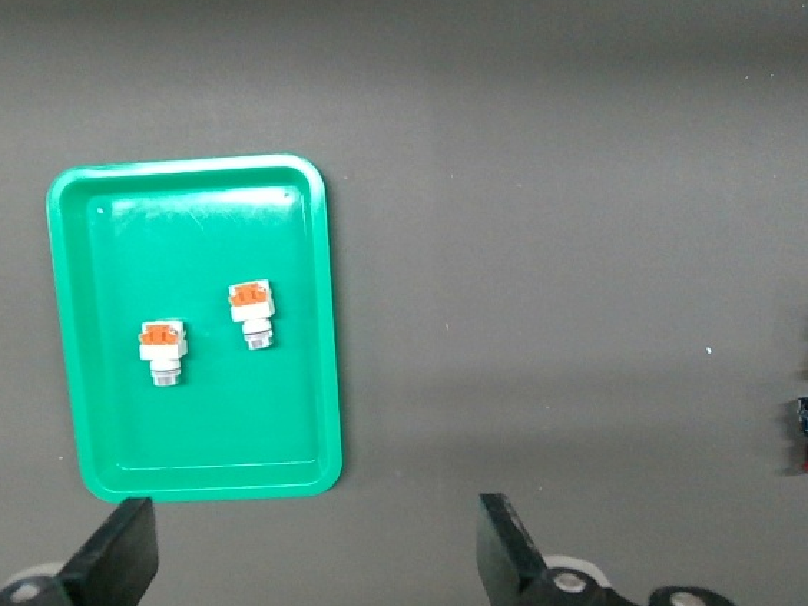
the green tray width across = 26.5 centimetres
